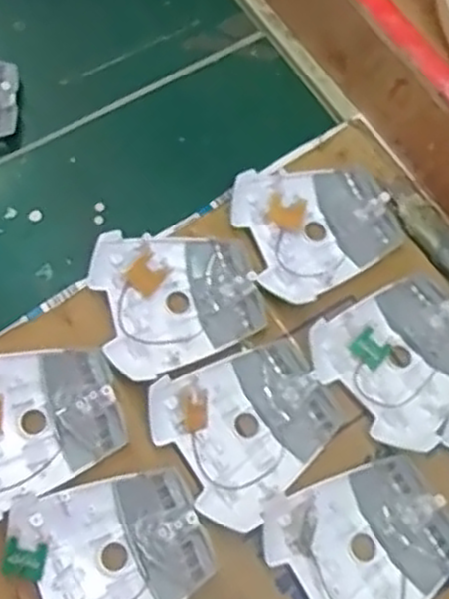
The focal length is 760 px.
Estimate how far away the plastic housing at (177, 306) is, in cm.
51.5
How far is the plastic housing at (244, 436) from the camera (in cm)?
48.7
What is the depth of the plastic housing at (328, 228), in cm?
54.6
